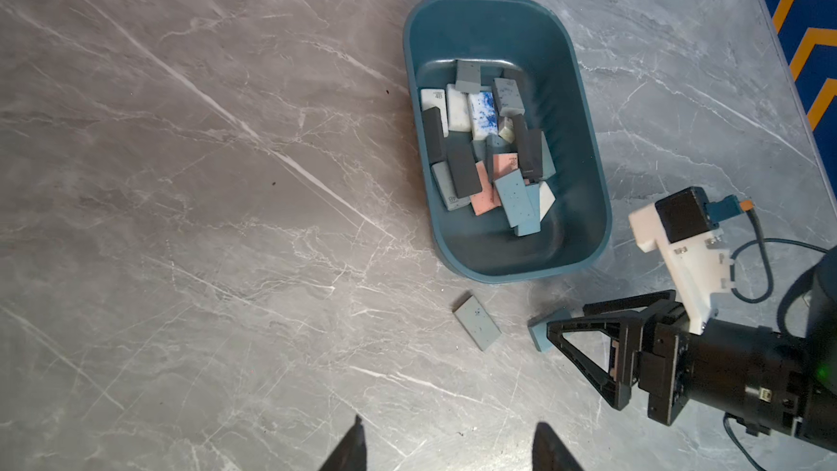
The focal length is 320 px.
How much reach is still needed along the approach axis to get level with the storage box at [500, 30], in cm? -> 32.6
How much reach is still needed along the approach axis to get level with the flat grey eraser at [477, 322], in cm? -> 18.3
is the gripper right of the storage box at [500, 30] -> nope
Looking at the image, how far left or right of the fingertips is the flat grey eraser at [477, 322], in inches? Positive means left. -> -0.9
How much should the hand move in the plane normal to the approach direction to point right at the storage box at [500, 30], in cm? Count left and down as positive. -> [-4.9, -13.3]
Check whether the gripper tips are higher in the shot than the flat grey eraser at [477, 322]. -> nope
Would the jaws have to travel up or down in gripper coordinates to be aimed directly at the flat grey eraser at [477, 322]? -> down
